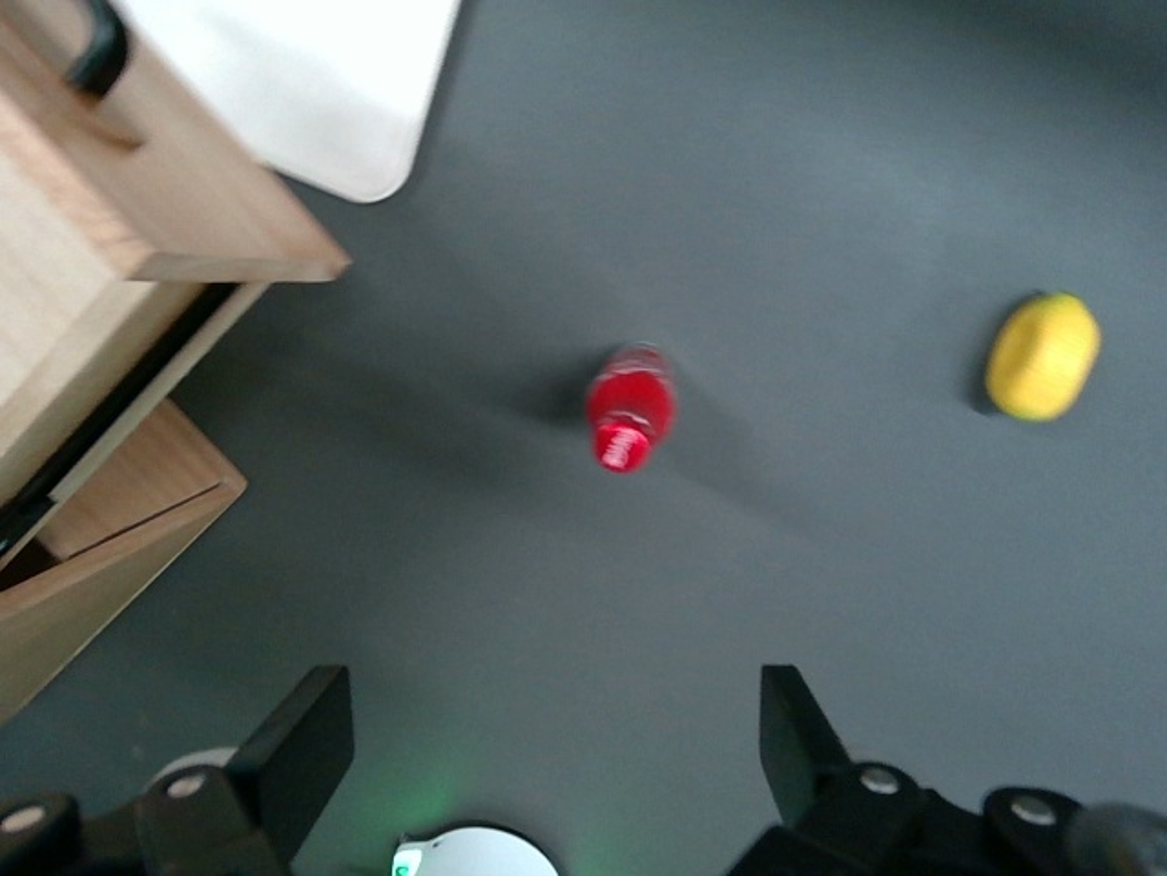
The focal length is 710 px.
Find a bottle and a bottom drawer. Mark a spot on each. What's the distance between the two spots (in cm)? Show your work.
Bottle: pixel (629, 406), depth: about 37.9 cm
Bottom drawer: pixel (110, 530), depth: about 46.0 cm
Gap across the image: about 34.8 cm
Depth gap = 46.0 - 37.9 = 8.1 cm
Total distance = sqrt(gap across the image^2 + depth gap^2) = sqrt(34.8^2 + 8.1^2) = 35.7 cm
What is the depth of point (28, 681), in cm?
59.3
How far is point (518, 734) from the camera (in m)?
0.634
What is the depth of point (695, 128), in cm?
48.1
